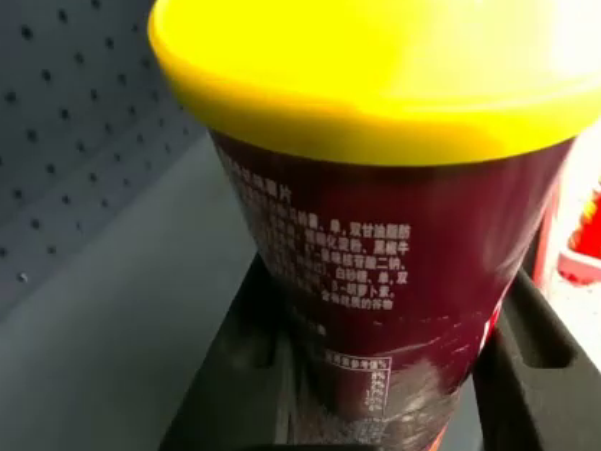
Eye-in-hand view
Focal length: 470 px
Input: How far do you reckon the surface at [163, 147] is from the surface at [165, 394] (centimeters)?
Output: 21.2 centimeters.
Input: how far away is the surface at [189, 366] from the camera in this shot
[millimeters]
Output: 269 millimeters.
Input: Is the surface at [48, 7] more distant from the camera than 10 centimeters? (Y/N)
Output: Y.
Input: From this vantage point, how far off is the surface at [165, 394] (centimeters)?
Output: 26.0 centimeters.
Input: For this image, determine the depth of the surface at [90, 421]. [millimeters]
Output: 252 millimeters.
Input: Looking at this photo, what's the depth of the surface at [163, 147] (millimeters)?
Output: 398 millimeters.
